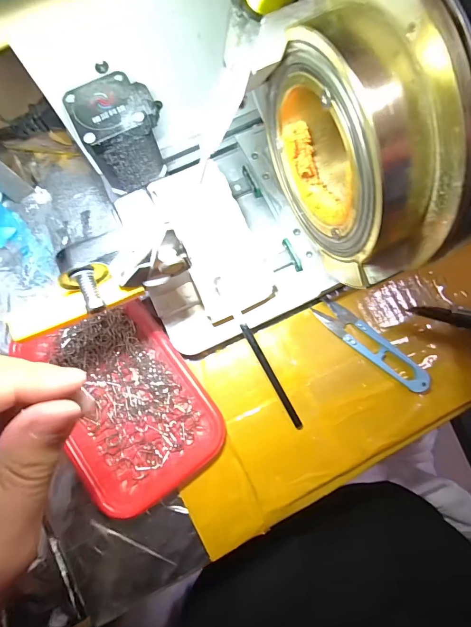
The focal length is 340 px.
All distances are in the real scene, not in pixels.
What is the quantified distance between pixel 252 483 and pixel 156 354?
123mm

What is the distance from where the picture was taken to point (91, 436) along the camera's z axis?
0.27 metres

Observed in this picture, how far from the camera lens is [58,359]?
10.83 inches

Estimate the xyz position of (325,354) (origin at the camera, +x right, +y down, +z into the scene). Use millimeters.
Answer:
(72, 33, 274)

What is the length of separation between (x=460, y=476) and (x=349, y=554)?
0.736ft

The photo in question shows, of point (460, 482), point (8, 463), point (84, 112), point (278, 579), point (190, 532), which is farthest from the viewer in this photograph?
point (460, 482)

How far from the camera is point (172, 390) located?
0.27 meters

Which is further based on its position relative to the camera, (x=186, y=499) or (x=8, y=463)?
(x=186, y=499)

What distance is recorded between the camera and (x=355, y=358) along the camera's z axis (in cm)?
27.0

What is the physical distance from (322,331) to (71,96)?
0.23 m

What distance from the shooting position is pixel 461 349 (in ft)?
0.92

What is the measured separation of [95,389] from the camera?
0.892 ft

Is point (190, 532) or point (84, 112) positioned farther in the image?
point (190, 532)

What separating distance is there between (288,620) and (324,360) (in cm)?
21.8

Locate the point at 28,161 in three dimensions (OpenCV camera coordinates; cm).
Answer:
(-19.3, -14.2, 31.8)

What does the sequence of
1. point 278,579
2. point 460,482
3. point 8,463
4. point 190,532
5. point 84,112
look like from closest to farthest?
point 8,463, point 84,112, point 190,532, point 278,579, point 460,482

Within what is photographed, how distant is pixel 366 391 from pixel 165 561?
0.20 meters

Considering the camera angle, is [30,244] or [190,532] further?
[30,244]

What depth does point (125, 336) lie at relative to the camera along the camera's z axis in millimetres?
277

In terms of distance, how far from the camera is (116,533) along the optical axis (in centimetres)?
25.2

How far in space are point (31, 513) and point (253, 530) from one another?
18.0 cm

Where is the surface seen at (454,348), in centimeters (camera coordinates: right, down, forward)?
(17.9, 2.9, 27.9)

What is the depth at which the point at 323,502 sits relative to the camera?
0.33 meters
